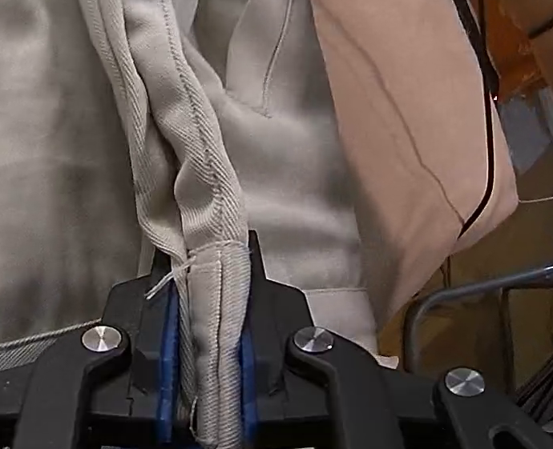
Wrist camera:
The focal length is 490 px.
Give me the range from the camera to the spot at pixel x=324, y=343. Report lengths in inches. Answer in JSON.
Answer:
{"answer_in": 3.3}
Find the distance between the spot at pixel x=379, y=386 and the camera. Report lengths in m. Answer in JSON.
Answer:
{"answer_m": 0.074}
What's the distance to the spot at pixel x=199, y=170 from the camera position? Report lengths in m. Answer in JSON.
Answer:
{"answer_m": 0.105}
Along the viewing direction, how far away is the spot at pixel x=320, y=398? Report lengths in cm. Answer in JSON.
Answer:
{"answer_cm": 7.7}
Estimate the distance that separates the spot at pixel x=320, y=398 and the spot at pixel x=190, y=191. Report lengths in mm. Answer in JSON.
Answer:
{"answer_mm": 52}
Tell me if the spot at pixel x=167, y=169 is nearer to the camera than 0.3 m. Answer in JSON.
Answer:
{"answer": true}
